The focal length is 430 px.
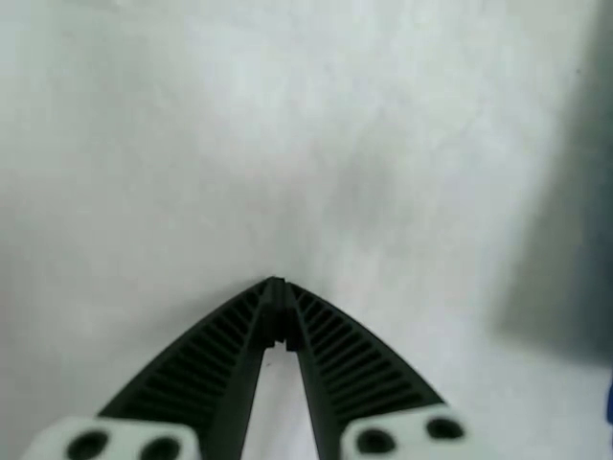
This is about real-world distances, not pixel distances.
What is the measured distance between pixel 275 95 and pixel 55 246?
0.259 feet

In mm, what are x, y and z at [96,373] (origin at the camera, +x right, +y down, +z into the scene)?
(-63, 43, 131)

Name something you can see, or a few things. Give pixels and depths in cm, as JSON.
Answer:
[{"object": "white table", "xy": [287, 114], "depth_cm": 12.1}]

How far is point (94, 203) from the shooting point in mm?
127

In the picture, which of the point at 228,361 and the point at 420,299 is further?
the point at 420,299

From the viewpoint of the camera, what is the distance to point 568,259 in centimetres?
11.8

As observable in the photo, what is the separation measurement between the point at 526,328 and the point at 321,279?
5.8 centimetres

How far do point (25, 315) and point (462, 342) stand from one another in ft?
0.424

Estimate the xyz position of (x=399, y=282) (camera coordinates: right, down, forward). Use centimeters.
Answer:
(2.6, 1.4, 12.2)

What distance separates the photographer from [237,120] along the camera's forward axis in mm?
122

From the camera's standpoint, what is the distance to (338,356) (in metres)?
0.093

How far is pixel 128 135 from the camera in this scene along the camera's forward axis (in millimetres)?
125

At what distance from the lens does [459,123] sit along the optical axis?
0.118m

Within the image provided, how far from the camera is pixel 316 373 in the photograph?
0.090 m

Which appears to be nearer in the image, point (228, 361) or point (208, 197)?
point (228, 361)

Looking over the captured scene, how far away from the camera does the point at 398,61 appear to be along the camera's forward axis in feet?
0.387

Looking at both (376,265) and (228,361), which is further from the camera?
(376,265)

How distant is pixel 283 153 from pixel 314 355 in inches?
2.23
